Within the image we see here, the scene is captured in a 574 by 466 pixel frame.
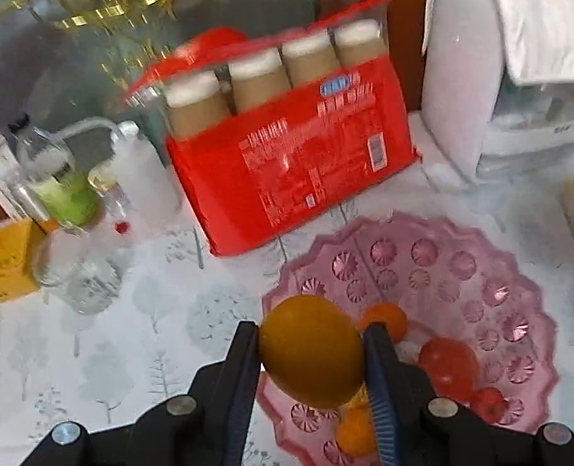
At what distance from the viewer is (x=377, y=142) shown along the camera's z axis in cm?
44.1

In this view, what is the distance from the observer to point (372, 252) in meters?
0.390

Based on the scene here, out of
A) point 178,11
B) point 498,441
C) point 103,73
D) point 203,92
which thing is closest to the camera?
point 498,441

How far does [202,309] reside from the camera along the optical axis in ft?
1.396

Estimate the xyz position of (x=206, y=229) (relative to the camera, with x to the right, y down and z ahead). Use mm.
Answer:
(-90, -4, 425)

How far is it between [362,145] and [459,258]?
0.169m

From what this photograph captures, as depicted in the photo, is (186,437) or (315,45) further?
(315,45)

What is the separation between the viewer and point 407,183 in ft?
1.620

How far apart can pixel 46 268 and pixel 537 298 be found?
54.2cm

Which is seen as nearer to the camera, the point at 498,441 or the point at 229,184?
the point at 498,441

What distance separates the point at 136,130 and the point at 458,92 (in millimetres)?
407

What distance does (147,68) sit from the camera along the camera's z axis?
0.470m

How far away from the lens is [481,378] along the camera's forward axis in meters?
0.321

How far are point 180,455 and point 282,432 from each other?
23.8 centimetres

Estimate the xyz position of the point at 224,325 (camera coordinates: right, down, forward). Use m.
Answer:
(-0.068, 0.100, 0.411)

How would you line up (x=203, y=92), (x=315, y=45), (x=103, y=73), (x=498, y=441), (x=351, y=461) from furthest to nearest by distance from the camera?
(x=103, y=73) → (x=315, y=45) → (x=203, y=92) → (x=351, y=461) → (x=498, y=441)

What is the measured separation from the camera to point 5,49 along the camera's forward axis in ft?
1.235

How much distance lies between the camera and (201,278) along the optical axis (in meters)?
0.448

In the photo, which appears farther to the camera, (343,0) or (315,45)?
(343,0)

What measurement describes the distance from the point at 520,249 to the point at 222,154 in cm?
36.6

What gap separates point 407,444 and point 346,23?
0.429m

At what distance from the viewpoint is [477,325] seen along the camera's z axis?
0.351 metres

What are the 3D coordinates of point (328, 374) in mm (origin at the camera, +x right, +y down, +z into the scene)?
(12, 41, 108)
